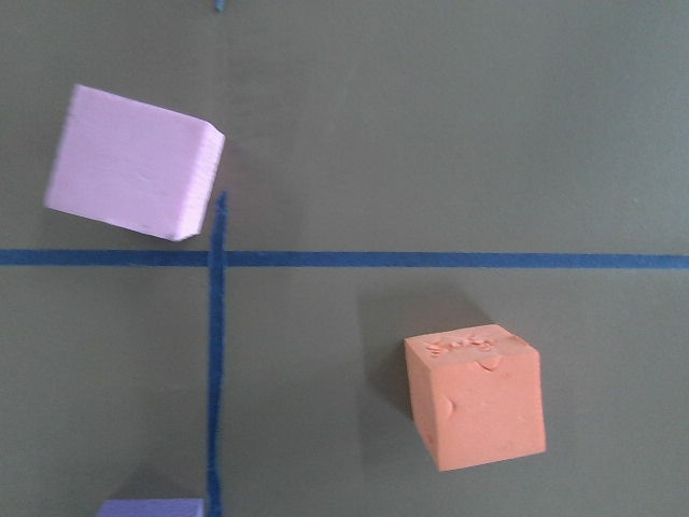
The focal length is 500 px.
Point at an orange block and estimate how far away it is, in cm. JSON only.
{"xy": [476, 396], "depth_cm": 26.4}
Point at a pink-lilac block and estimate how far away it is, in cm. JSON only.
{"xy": [135, 162], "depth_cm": 23.3}
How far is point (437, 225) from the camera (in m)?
0.314
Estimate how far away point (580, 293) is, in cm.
33.0
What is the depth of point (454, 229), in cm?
31.5
